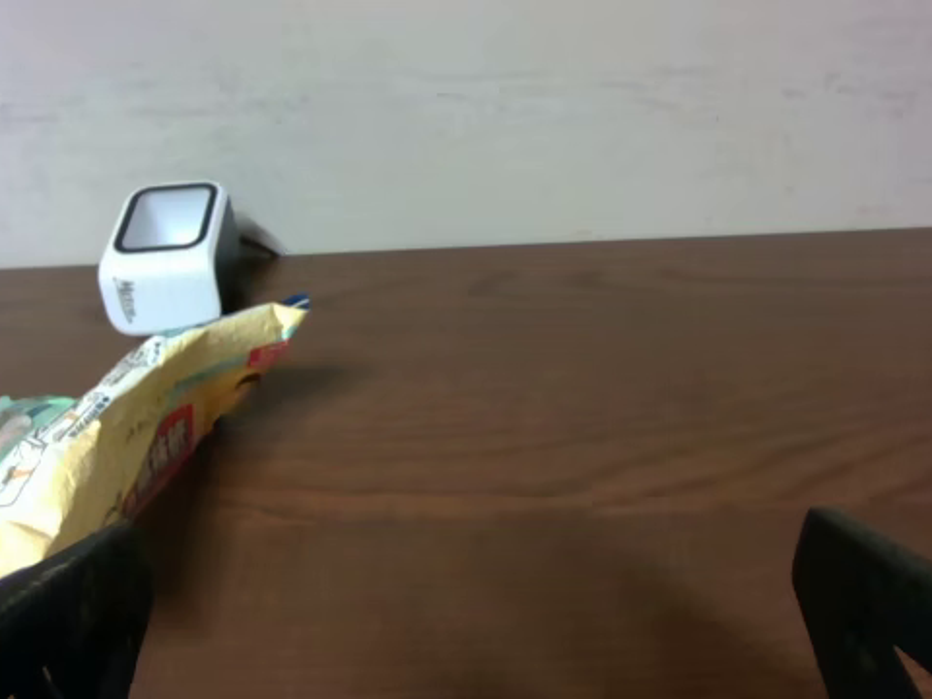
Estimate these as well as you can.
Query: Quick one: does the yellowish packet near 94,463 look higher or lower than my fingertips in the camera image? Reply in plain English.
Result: The yellowish packet near 94,463 is higher in the camera image.
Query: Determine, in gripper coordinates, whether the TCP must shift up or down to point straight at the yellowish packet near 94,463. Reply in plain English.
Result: For pointing at the yellowish packet near 94,463, the required vertical shift in gripper coordinates is down.
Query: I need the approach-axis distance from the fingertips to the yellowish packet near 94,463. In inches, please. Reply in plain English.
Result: The gripper's remaining advance to be level with the yellowish packet near 94,463 is 5.3 inches.
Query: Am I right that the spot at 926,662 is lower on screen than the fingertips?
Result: Yes.
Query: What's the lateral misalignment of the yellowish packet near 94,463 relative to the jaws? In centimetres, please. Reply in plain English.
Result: To be in line with the yellowish packet near 94,463, the fingertips should slide 14.6 centimetres left.
